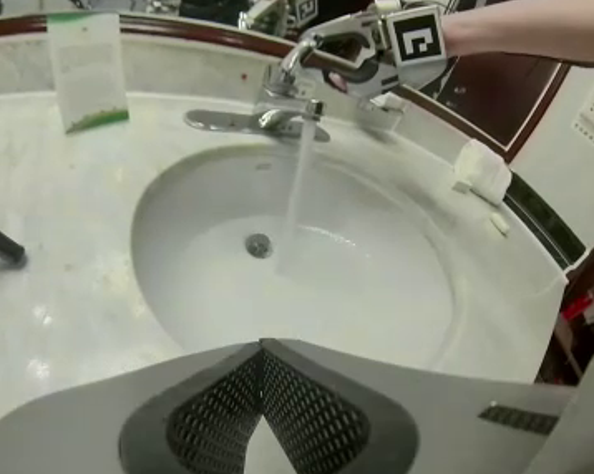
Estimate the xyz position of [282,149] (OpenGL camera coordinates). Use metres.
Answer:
(-0.021, 0.141, -0.390)

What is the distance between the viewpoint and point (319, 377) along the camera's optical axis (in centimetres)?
8.2

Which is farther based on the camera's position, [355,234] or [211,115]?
[355,234]

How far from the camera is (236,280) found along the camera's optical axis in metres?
0.388

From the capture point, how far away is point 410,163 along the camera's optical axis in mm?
562

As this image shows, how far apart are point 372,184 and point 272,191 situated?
0.178 metres

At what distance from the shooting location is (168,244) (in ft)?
1.010

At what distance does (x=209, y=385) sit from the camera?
0.246 feet

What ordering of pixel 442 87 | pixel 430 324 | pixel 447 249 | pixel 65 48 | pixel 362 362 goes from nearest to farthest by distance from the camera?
pixel 362 362, pixel 65 48, pixel 430 324, pixel 447 249, pixel 442 87

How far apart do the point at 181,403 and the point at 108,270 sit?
5.39 inches

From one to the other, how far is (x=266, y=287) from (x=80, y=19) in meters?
0.454

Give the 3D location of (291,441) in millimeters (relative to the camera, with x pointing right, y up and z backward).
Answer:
(0, -85, -90)

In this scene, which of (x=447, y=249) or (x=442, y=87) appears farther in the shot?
(x=442, y=87)

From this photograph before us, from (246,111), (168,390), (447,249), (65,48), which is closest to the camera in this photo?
(168,390)

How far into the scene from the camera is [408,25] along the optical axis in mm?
195

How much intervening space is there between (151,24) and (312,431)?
0.479 meters

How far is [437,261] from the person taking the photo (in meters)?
0.380

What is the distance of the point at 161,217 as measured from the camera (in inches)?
10.48

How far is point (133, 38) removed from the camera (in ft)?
0.843

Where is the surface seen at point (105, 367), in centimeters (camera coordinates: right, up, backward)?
(-10.9, -8.1, -11.4)

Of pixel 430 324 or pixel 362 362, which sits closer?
pixel 362 362

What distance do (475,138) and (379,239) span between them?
50.1 cm

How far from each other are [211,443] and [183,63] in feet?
1.540
